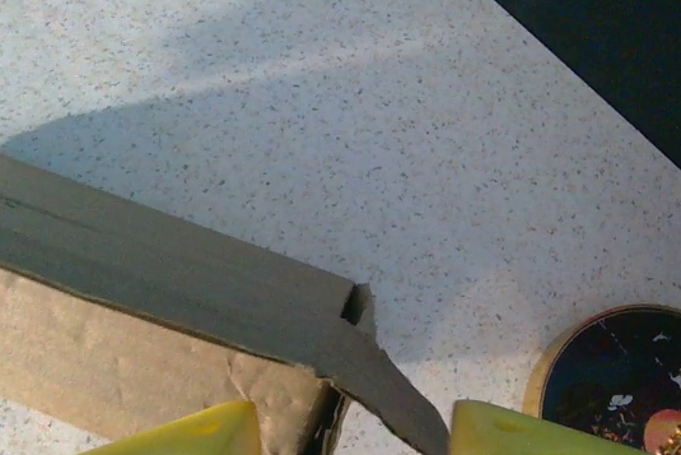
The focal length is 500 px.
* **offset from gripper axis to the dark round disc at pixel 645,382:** 7 inches to the right, then 5 inches down
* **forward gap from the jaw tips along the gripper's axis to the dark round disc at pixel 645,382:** 6 inches
